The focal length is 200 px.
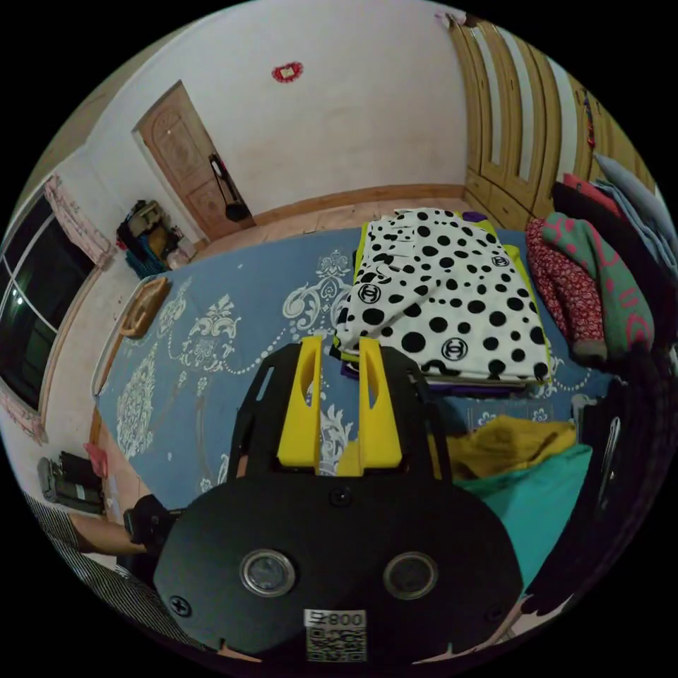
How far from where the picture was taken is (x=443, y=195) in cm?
154.2

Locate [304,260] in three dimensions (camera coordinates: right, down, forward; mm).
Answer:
(-115, -271, 586)

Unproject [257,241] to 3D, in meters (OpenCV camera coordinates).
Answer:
(-0.924, -1.157, 1.897)

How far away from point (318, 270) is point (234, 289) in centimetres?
31.6

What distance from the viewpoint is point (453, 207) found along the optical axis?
4.736 feet

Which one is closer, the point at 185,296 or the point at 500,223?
the point at 185,296

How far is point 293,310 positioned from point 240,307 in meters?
0.203

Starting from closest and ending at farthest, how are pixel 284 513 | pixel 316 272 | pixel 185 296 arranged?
pixel 284 513, pixel 316 272, pixel 185 296

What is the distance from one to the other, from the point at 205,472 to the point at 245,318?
425 millimetres

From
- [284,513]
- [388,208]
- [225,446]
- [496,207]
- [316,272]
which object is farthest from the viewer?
[388,208]

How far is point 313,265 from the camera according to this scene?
565 mm

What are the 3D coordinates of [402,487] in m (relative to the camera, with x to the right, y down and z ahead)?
(0.017, 0.040, 0.046)

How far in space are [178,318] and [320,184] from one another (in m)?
1.917

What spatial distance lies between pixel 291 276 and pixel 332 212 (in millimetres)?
1707

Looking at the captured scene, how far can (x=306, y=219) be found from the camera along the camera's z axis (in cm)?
186.4

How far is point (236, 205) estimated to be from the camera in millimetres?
1848

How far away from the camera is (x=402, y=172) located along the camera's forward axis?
4.704 ft

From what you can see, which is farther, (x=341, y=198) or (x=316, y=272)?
(x=341, y=198)

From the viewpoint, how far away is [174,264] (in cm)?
217.4

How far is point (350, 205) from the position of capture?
178.7 cm

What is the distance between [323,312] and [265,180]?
7.383 feet

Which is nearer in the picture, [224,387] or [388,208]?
[224,387]

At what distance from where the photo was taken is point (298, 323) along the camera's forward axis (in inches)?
18.66
